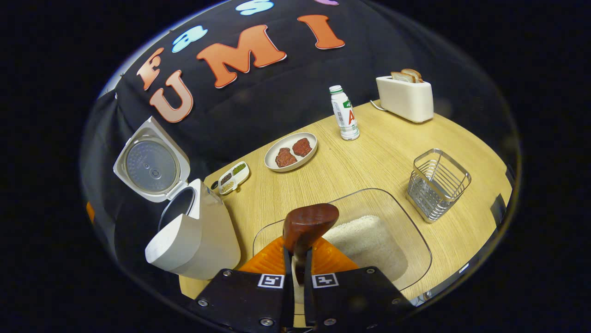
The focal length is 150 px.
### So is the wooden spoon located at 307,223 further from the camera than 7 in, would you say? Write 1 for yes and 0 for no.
0

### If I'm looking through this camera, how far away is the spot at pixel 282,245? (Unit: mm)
112 mm

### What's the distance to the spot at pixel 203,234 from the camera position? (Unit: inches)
7.6 in

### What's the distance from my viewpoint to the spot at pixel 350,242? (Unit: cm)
21.5 cm

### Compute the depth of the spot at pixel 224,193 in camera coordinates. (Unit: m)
0.530 m

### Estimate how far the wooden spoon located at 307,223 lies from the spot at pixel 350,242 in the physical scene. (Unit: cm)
19.3 cm

